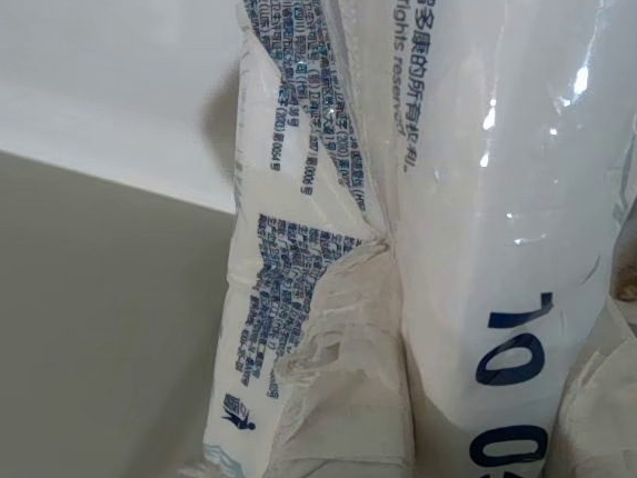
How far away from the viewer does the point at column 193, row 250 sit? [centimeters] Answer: approx. 27.4 centimeters
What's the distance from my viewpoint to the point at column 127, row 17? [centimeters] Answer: approx. 26.2 centimeters
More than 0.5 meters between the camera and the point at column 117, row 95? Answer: no
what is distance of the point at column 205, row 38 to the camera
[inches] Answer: approx. 10.1 inches
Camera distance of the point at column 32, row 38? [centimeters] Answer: approx. 27.6 centimeters
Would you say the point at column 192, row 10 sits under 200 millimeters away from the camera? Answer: no
